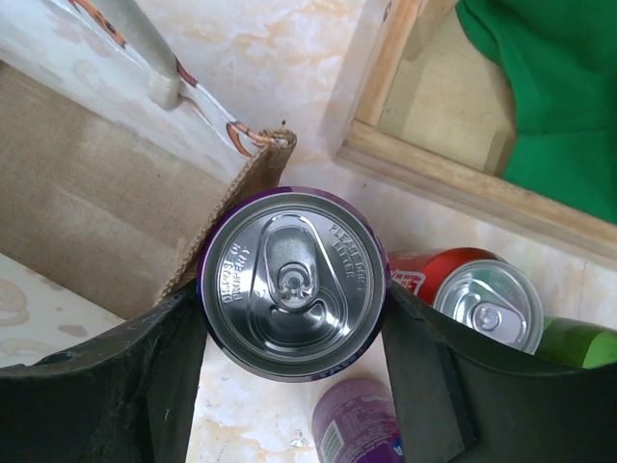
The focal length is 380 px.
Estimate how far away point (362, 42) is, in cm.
29.1
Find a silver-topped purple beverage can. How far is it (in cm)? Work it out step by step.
Position in the image: (294, 279)
Opposite edges: (274, 379), (312, 189)
Size in pixels = sqrt((312 - 274)**2 + (379 - 189)**2) = 194 px
True size ~ 6.0 cm
Distance from the camera = focal length * true size / size in pixels = 380 * 6.0 / 194 = 11.8 cm
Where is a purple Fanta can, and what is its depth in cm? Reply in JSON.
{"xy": [354, 417], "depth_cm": 22.3}
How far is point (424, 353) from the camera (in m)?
0.095
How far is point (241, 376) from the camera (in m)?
0.266
